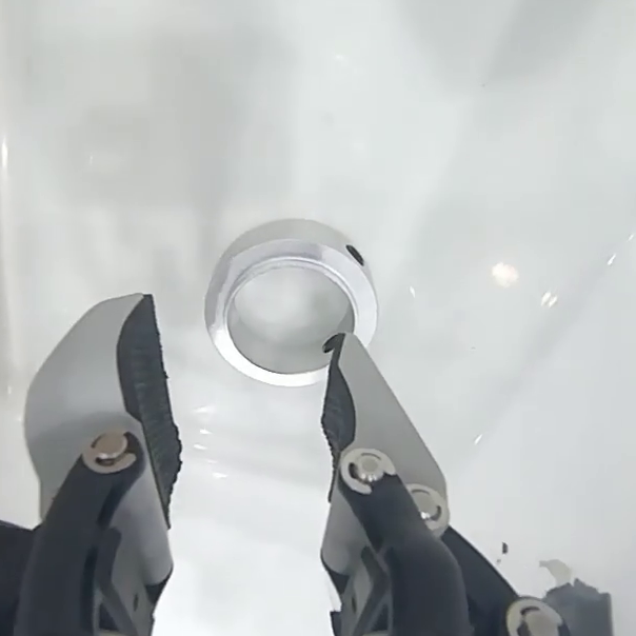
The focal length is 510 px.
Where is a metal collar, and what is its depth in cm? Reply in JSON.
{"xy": [292, 304], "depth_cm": 15.8}
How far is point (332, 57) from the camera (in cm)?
11.9
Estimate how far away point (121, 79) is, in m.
0.125
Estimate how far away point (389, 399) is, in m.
0.111
